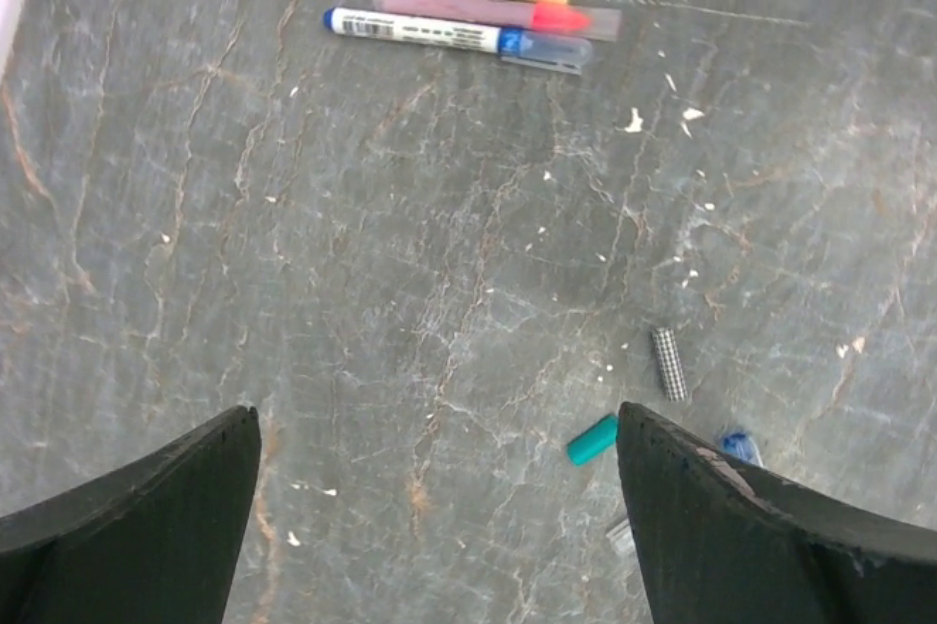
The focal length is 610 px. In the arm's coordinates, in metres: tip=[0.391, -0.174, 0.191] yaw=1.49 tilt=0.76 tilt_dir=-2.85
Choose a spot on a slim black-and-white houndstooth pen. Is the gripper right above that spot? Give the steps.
Slim black-and-white houndstooth pen: at (661, 336)
Spot straight below the gripper: (553, 316)
Offset right in the image ~ 0.053 m
Offset up in the image ~ -0.007 m
Image right, in the arm's axes = (cos(yaw), sin(yaw)) = (cos(1.49), sin(1.49)) = (0.081, 0.997)
Image up, in the arm's axes = (-sin(yaw), cos(yaw)) = (-0.997, 0.081)
Move = offset right * image right + offset up * image up = 0.053 * (0.081, 0.997) + (-0.007) * (-0.997, 0.081) = (0.011, 0.052) m
Target = tip + move = (0.391, -0.174) + (0.011, 0.052) = (0.402, -0.122) m
Distance to move = sqrt(0.011**2 + 0.052**2) = 0.053 m
Lined up (within 0.02 m)? 0.053 >= 0.02, so no
